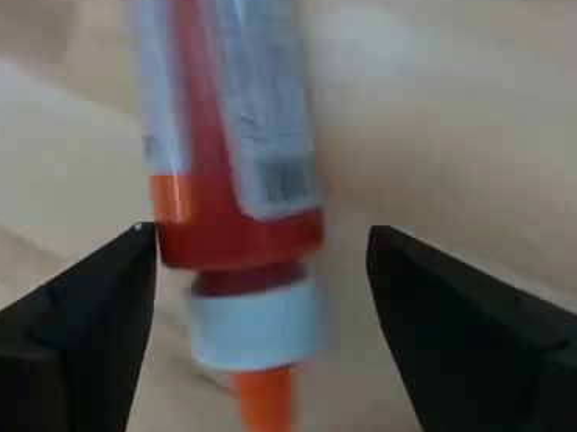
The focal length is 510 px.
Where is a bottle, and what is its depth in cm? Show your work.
Pixel: (227, 143)
Opposite edges: (149, 165), (311, 143)
Apparent size = sqrt((311 - 149)^2 + (165 - 143)^2) = 163 px
Real size: about 3.5 cm
Distance from the camera = focal length * real size / apparent size = 510 * 3.5 / 163 = 11.0 cm
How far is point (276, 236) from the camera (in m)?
0.101
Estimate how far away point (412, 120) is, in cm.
11.6
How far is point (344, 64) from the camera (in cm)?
12.1
